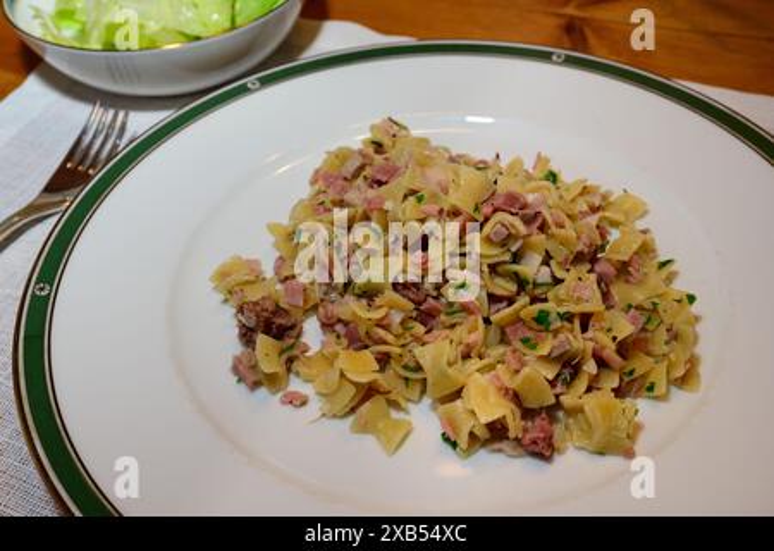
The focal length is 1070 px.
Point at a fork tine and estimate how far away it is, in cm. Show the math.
Position in the image: (83, 136)
Edge pixels: (69, 167), (100, 104)
Apparent size = √((100 - 69)² + (167 - 104)²) = 70 px
Actual size ≈ 3.1 cm
Distance = focal length × actual size / apparent size = 1070 × 3.1 / 70 = 47.4 cm
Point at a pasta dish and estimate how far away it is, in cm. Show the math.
Position in the image: (487, 343)
Edge pixels: (215, 271), (694, 336)
Apparent size = √((694 - 215)² + (336 - 271)²) = 483 px
Actual size ≈ 17.5 cm
Distance = focal length × actual size / apparent size = 1070 × 17.5 / 483 = 38.8 cm
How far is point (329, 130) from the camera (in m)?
0.470
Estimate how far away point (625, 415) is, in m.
0.356
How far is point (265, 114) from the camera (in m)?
0.470
